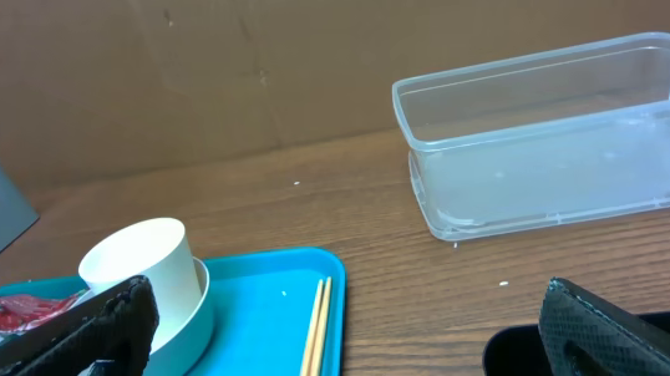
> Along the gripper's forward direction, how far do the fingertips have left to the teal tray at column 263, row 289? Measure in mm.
About 209 mm
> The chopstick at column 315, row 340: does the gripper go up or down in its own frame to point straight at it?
Down
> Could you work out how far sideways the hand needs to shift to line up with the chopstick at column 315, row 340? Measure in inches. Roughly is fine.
Left: 1 in
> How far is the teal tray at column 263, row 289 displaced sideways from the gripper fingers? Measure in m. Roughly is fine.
Left: 0.08 m
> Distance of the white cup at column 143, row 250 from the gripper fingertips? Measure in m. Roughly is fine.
About 0.27 m
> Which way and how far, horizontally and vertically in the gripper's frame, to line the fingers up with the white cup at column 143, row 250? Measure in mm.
Left: 158 mm and down: 129 mm
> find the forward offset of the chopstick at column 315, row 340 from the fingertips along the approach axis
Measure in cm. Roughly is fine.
About 14 cm
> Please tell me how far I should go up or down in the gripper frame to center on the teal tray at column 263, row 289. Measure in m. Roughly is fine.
Down: 0.20 m
